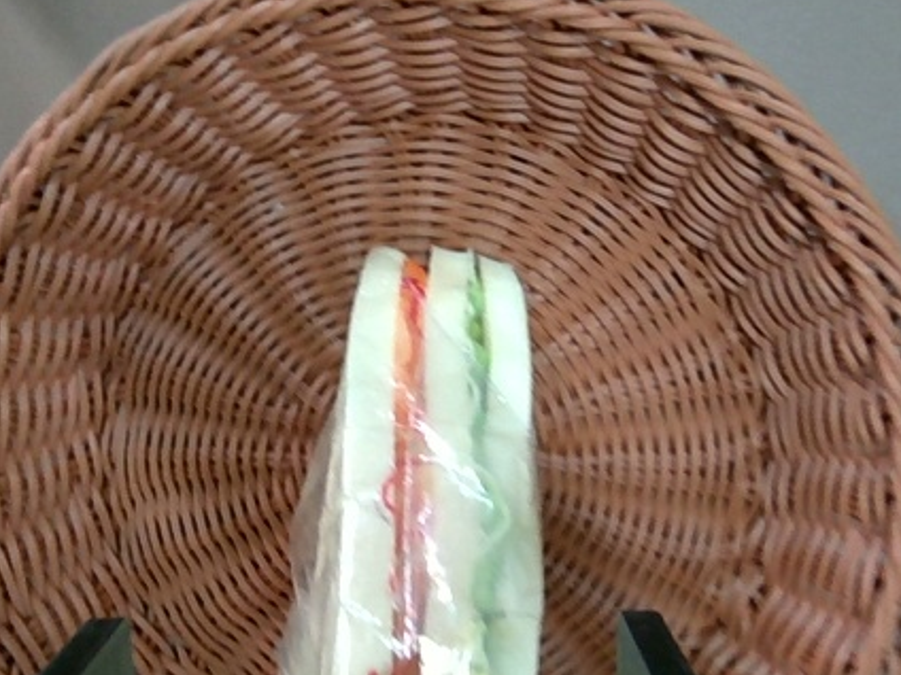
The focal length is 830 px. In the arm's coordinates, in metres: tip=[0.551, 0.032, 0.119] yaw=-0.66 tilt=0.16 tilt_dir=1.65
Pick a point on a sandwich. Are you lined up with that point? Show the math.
Sandwich: at (426, 523)
Where the gripper would land: (387, 552)
Gap right in the picture ≈ 0.008 m
Gap up in the picture ≈ 0.004 m
Picture right, in the arm's axes = (cos(yaw), sin(yaw)) = (cos(-0.66), sin(-0.66)) = (0.790, -0.613)
Picture up, in the arm's axes = (-sin(yaw), cos(yaw)) = (0.613, 0.790)
Move = gap right * picture right + gap up * picture up = 0.008 * (0.790, -0.613) + 0.004 * (0.613, 0.790) = (0.009, -0.002) m
New position = tip + move = (0.551, 0.032) + (0.009, -0.002) = (0.560, 0.030) m
Length of the move = sqrt(0.009^2 + (-0.002)^2) = 0.009 m
Lined up (within 0.02 m)? 0.009 < 0.02, so yes
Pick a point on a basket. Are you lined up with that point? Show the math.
Basket: at (128, 334)
Where the gripper would land: (387, 552)
Gap right in the picture ≈ -0.103 m
Gap up in the picture ≈ 0.044 m
Picture right, in the arm's axes = (cos(yaw), sin(yaw)) = (cos(-0.66), sin(-0.66)) = (0.790, -0.613)
Picture up, in the arm's axes = (-sin(yaw), cos(yaw)) = (0.613, 0.790)
Move = gap right * picture right + gap up * picture up = -0.103 * (0.790, -0.613) + 0.044 * (0.613, 0.790) = (-0.054, 0.098) m
New position = tip + move = (0.551, 0.032) + (-0.054, 0.098) = (0.497, 0.130) m
Length of the move = sqrt((-0.054)^2 + 0.098^2) = 0.112 m
Lined up (within 0.02 m)? 0.112 >= 0.02, so no
